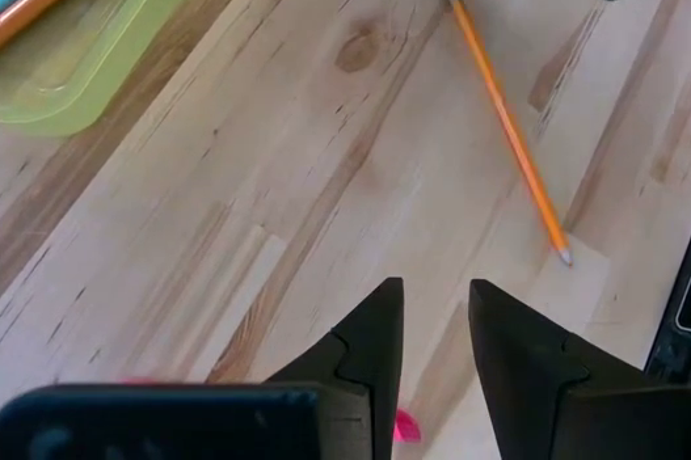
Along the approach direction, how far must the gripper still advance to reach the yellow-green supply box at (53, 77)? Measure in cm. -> It's 9.9 centimetres.
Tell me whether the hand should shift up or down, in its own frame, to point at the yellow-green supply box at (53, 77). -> In the tool frame, pointing straight at the yellow-green supply box at (53, 77) requires the gripper to move up.
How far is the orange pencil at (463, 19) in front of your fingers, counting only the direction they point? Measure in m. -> The orange pencil at (463, 19): 0.178 metres.
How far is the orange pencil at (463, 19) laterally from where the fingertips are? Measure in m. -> For the orange pencil at (463, 19): 0.024 metres to the right.
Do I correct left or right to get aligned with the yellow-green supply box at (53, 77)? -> Left, as far as I can tell.
